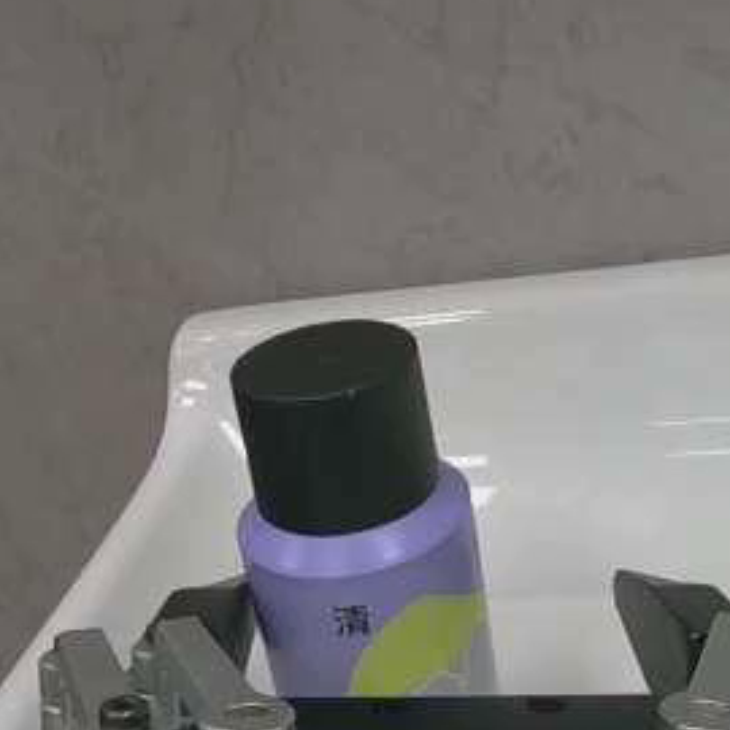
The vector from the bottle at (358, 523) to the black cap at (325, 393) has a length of 2.3 cm.
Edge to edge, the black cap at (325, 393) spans 3.1 cm.
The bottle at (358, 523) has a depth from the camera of 17.7 cm.
